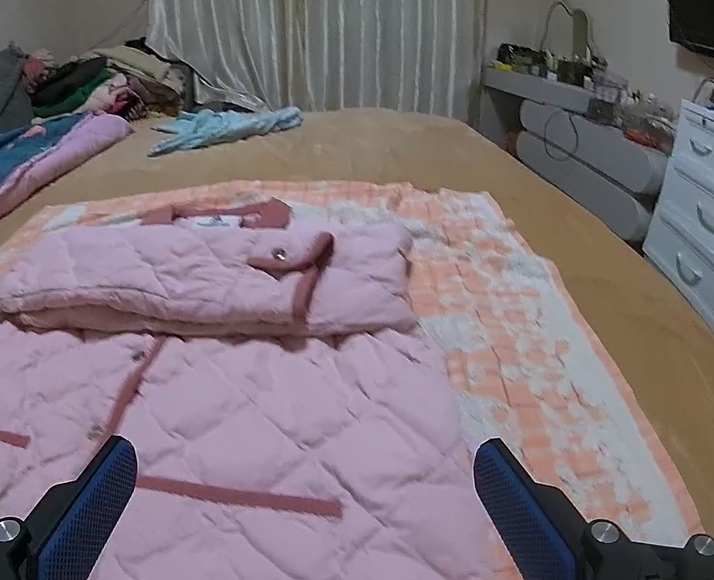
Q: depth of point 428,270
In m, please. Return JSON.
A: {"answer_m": 0.54}
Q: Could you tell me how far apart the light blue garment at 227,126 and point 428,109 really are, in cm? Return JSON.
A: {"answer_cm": 194}
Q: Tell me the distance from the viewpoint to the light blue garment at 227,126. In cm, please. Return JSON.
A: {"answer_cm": 119}
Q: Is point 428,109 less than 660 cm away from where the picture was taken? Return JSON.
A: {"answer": true}
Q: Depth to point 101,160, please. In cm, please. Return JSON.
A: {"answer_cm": 113}
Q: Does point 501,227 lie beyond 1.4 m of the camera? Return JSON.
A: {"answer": false}
